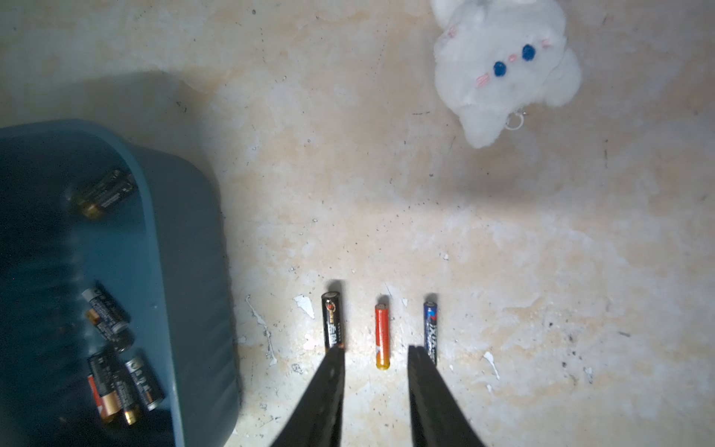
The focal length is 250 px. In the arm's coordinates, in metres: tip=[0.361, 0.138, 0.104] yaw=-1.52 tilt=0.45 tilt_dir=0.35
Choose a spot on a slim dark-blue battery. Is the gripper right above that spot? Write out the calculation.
Slim dark-blue battery: at (430, 306)
Going straight down, the gripper lands at: (388, 288)
Gap right in the image ≈ 0.031 m
Gap up in the image ≈ -0.009 m
Image right, in the arm's axes = (cos(yaw), sin(yaw)) = (cos(-1.52), sin(-1.52)) = (0.051, -0.999)
Image up, in the arm's axes = (-sin(yaw), cos(yaw)) = (0.999, 0.051)
Move = gap right × image right + gap up × image up = 0.031 × (0.051, -0.999) + (-0.009) × (0.999, 0.051) = (-0.007, -0.031) m
New position = tip + move = (0.361, 0.138) + (-0.007, -0.031) = (0.354, 0.107) m
Length of the move = √((-0.007)² + (-0.031)²) = 0.032 m
Lined up (within 0.02 m)? 0.032 ≥ 0.02, so no
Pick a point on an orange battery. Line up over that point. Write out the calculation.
Orange battery: at (381, 309)
Going straight down, the gripper lands at: (388, 288)
Gap right in the image ≈ -0.004 m
Gap up in the image ≈ -0.013 m
Image right, in the arm's axes = (cos(yaw), sin(yaw)) = (cos(-1.52), sin(-1.52)) = (0.051, -0.999)
Image up, in the arm's axes = (-sin(yaw), cos(yaw)) = (0.999, 0.051)
Move = gap right × image right + gap up × image up = -0.004 × (0.051, -0.999) + (-0.013) × (0.999, 0.051) = (-0.013, 0.003) m
New position = tip + move = (0.361, 0.138) + (-0.013, 0.003) = (0.348, 0.141) m
Length of the move = √((-0.013)² + 0.003²) = 0.013 m
Lined up before the move (within 0.02 m)? 0.013 < 0.02, so yes
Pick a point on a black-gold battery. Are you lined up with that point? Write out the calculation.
Black-gold battery: at (331, 297)
Going straight down, the gripper lands at: (388, 288)
Gap right in the image ≈ -0.039 m
Gap up in the image ≈ -0.005 m
Image right, in the arm's axes = (cos(yaw), sin(yaw)) = (cos(-1.52), sin(-1.52)) = (0.051, -0.999)
Image up, in the arm's axes = (-sin(yaw), cos(yaw)) = (0.999, 0.051)
Move = gap right × image right + gap up × image up = -0.039 × (0.051, -0.999) + (-0.005) × (0.999, 0.051) = (-0.007, 0.039) m
New position = tip + move = (0.361, 0.138) + (-0.007, 0.039) = (0.354, 0.177) m
Length of the move = √((-0.007)² + 0.039²) = 0.040 m
Lined up (within 0.02 m)? 0.040 ≥ 0.02, so no
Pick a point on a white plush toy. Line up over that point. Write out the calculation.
White plush toy: at (507, 64)
Going straight down, the gripper lands at: (388, 288)
Gap right in the image ≈ 0.064 m
Gap up in the image ≈ 0.127 m
Image right, in the arm's axes = (cos(yaw), sin(yaw)) = (cos(-1.52), sin(-1.52)) = (0.051, -0.999)
Image up, in the arm's axes = (-sin(yaw), cos(yaw)) = (0.999, 0.051)
Move = gap right × image right + gap up × image up = 0.064 × (0.051, -0.999) + 0.127 × (0.999, 0.051) = (0.130, -0.057) m
New position = tip + move = (0.361, 0.138) + (0.130, -0.057) = (0.491, 0.081) m
Length of the move = √(0.130² + (-0.057)²) = 0.142 m
Lined up before the move (within 0.02 m)? 0.142 ≥ 0.02, so no
